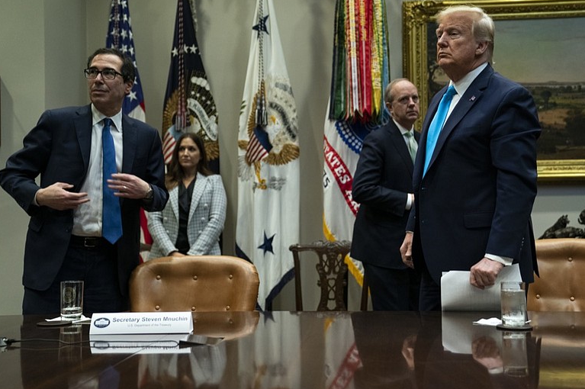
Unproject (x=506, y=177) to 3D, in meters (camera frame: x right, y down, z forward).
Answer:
(0.67, -0.05, 2.25)

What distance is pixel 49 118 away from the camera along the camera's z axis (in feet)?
9.23

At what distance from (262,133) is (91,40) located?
167 cm

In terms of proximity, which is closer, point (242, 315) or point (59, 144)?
point (242, 315)

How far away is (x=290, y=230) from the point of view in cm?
507

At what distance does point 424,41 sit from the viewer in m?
5.25

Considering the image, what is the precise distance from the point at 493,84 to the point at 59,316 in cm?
156

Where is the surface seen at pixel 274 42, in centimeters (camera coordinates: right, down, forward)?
(-13, -110, 516)

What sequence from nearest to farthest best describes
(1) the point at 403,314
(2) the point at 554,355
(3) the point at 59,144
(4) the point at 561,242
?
(2) the point at 554,355, (1) the point at 403,314, (4) the point at 561,242, (3) the point at 59,144

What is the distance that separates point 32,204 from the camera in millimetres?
2664

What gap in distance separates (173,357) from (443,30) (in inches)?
63.2

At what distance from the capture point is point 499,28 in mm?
5243

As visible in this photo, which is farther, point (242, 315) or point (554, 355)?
point (242, 315)

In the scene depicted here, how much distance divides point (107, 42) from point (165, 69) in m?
0.51

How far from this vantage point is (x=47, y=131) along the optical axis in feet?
9.23

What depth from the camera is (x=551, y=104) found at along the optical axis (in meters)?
5.17

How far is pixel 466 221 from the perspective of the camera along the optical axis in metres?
2.33

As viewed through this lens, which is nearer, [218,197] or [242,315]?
[242,315]

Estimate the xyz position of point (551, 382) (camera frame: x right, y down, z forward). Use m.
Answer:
(0.38, 0.28, 1.05)

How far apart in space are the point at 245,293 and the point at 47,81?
10.6 feet

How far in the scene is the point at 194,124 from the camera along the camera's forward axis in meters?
5.11

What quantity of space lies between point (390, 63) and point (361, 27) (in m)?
0.55

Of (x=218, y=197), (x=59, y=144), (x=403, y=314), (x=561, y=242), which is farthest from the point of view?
(x=218, y=197)
